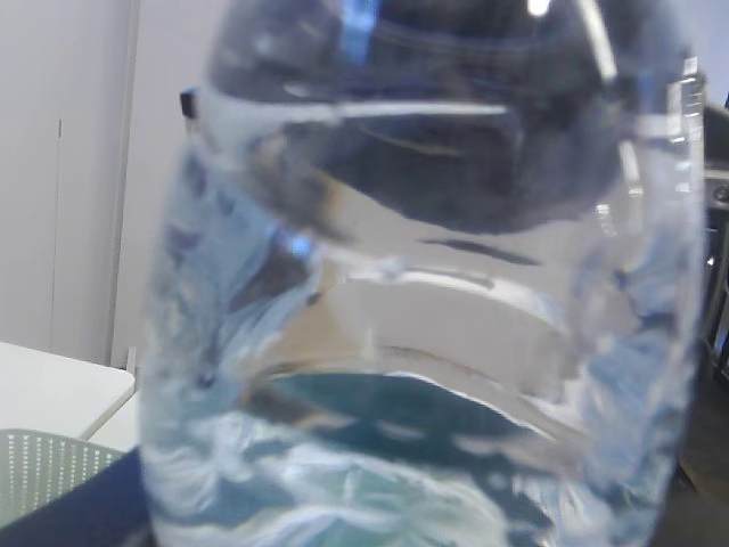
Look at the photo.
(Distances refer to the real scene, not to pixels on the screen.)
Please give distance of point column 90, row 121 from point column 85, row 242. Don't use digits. thirty-seven centimetres
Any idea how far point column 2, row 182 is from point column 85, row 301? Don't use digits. fifty-seven centimetres
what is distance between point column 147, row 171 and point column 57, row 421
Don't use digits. one hundred forty-three centimetres
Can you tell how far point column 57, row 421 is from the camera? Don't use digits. sixty-five centimetres
